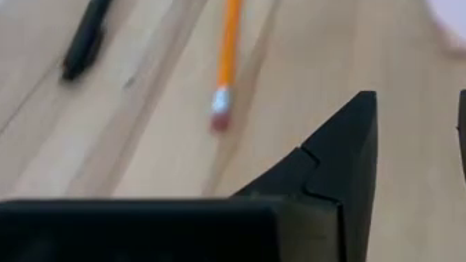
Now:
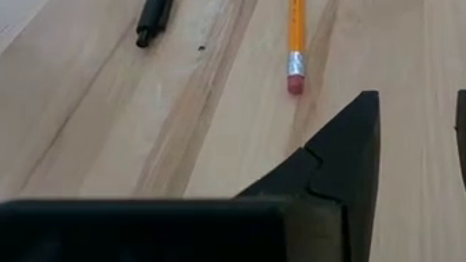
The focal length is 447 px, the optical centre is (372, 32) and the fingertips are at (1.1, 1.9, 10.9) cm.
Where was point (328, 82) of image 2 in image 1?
[253, 119]
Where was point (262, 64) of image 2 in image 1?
[189, 99]
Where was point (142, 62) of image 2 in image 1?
[65, 99]
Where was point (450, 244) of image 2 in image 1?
out of view
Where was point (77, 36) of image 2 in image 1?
[0, 70]
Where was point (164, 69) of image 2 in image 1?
[88, 106]
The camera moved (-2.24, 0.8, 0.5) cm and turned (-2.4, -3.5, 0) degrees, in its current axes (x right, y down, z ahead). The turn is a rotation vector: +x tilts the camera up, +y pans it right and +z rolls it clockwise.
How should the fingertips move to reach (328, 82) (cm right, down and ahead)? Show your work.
Same point in image 1: (253, 119)
Lens distortion: small
Without the rotation = (253, 119) rotated by (2.4, 3.5, 0) degrees = (283, 99)
Parallax in x = 283 - 328 = -45 px
Pixels from centre = 283 - 372 = -89 px
Depth = (focal length · move right - pixels from centre · move ahead) / parallax = (447 · (-2.24) - (-89) · 0.5) / (-45) = (-1001.28 - (-44.5)) / (-45) = -956.78 / (-45) = 21.3 cm
Right of the camera = (x - centre x) · depth / focal length = (328 - 372) · 21.3 / 447 = -2.1 cm
Down from the camera = (y - centre y) · depth / focal length = (82 - 32) · 21.3 / 447 = 2.4 cm
Offset = (right, down, depth) - fingertips = (-2.1, 2.4, 21.3) - (1.1, 1.9, 10.9) = (-3.2, 0.5, 10.4) cm
Would closing now pinch that exact spot? no
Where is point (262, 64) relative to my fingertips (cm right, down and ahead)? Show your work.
Same point in image 1: (189, 99)
Lens distortion: small
Without the rotation = (189, 99) rotated by (2.4, 3.5, 0) degrees = (221, 79)
Parallax in x = 221 - 262 = -41 px
Pixels from centre = 221 - 372 = -151 px
Depth = (focal length · move right - pixels from centre · move ahead) / parallax = (447 · (-2.24) - (-151) · 0.5) / (-41) = (-1001.28 - (-75.5)) / (-41) = -925.78 / (-41) = 22.6 cm
Right of the camera = (x - centre x) · depth / focal length = (262 - 372) · 22.6 / 447 = -5.6 cm
Down from the camera = (y - centre y) · depth / focal length = (64 - 32) · 22.6 / 447 = 1.6 cm
Offset = (right, down, depth) - fingertips = (-5.6, 1.6, 22.6) - (1.1, 1.9, 10.9) = (-6.7, -0.3, 11.7) cm
Would closing now pinch that exact spot? no
